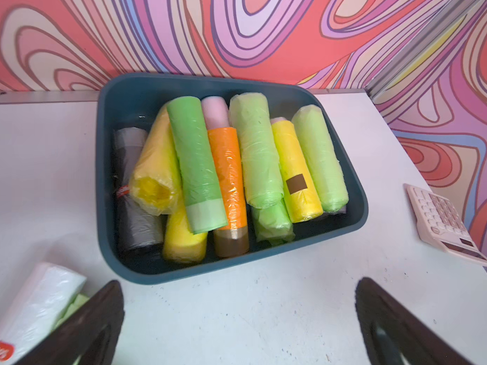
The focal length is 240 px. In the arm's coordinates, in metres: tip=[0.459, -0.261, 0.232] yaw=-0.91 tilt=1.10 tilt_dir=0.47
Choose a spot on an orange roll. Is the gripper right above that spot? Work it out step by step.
Orange roll: pixel (232, 242)
Going straight down, the gripper lands at: (169, 318)
Gap right in the image: about 0.057 m
Gap up in the image: about 0.071 m
Image right, in the arm's axes = (cos(yaw), sin(yaw)) = (cos(-0.91), sin(-0.91)) = (0.614, -0.790)
Image up, in the arm's axes = (-sin(yaw), cos(yaw)) = (0.790, 0.614)
Move = gap right * image right + gap up * image up = 0.057 * (0.614, -0.790) + 0.071 * (0.790, 0.614) = (0.091, -0.001) m
Goal = tip + move = (0.459, -0.261) + (0.091, -0.001) = (0.550, -0.262) m
Length of the move = sqrt(0.091^2 + (-0.001)^2) = 0.091 m
Lined up (within 0.02 m)? 0.091 >= 0.02, so no
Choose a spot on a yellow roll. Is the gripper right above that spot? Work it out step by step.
Yellow roll: pixel (302, 200)
Going straight down, the gripper lands at: (169, 318)
Gap right in the image: about 0.135 m
Gap up in the image: about 0.117 m
Image right, in the arm's axes = (cos(yaw), sin(yaw)) = (cos(-0.91), sin(-0.91)) = (0.614, -0.790)
Image up, in the arm's axes = (-sin(yaw), cos(yaw)) = (0.790, 0.614)
Move = gap right * image right + gap up * image up = 0.135 * (0.614, -0.790) + 0.117 * (0.790, 0.614) = (0.175, -0.035) m
Goal = tip + move = (0.459, -0.261) + (0.175, -0.035) = (0.634, -0.296) m
Length of the move = sqrt(0.175^2 + (-0.035)^2) = 0.178 m
Lined up (within 0.02 m)? 0.178 >= 0.02, so no
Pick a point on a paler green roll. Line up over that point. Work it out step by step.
Paler green roll: pixel (248, 107)
Going straight down, the gripper lands at: (169, 318)
Gap right in the image: about 0.058 m
Gap up in the image: about 0.228 m
Image right, in the arm's axes = (cos(yaw), sin(yaw)) = (cos(-0.91), sin(-0.91)) = (0.614, -0.790)
Image up, in the arm's axes = (-sin(yaw), cos(yaw)) = (0.790, 0.614)
Move = gap right * image right + gap up * image up = 0.058 * (0.614, -0.790) + 0.228 * (0.790, 0.614) = (0.216, 0.094) m
Goal = tip + move = (0.459, -0.261) + (0.216, 0.094) = (0.675, -0.167) m
Length of the move = sqrt(0.216^2 + 0.094^2) = 0.236 m
Lined up before the move (within 0.02 m)? 0.236 >= 0.02, so no
